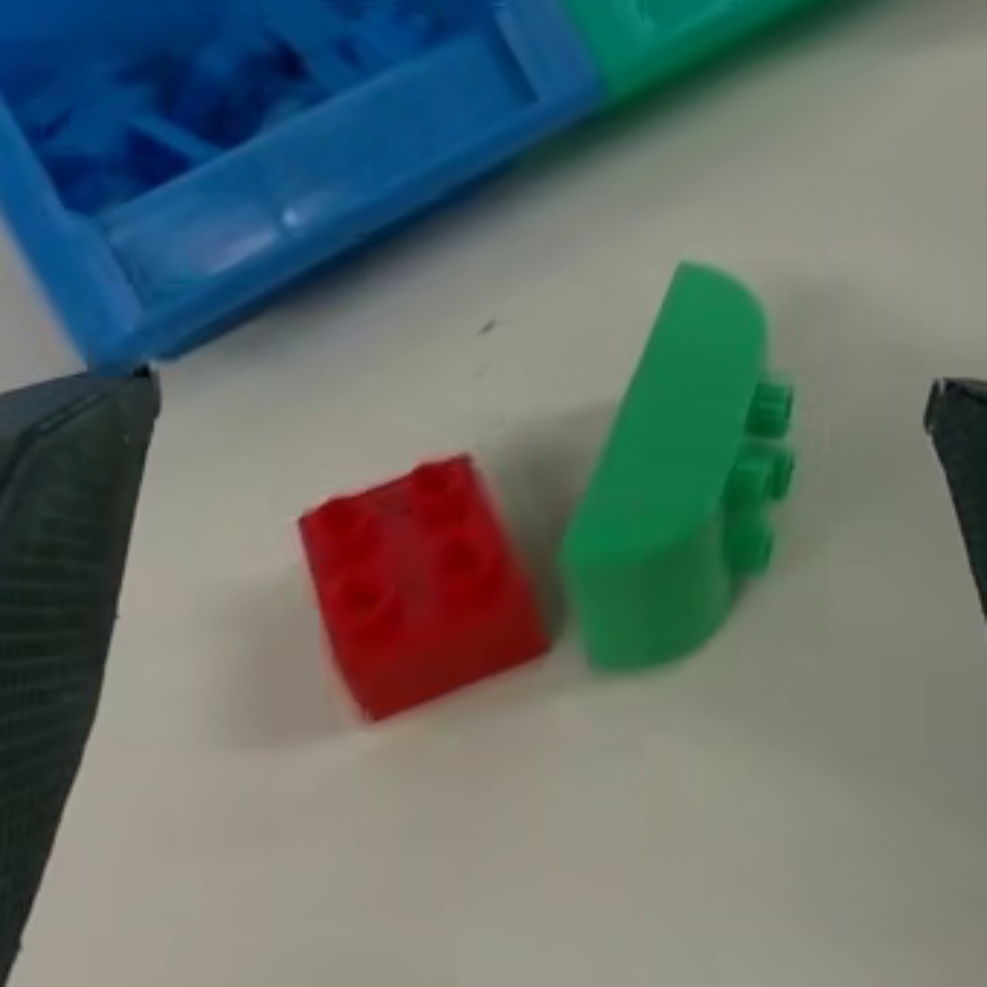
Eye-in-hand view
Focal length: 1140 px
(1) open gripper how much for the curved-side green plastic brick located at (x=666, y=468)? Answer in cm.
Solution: Something like 2.9 centimeters.
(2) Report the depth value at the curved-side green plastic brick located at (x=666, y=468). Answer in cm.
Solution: That's 17.6 centimeters.
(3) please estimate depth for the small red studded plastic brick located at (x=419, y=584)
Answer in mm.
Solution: It's 183 millimeters away.
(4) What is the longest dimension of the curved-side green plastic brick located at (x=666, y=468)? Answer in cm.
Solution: close to 6.5 centimeters
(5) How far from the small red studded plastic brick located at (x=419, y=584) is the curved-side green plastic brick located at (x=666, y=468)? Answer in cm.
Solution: That's roughly 4.3 centimeters.
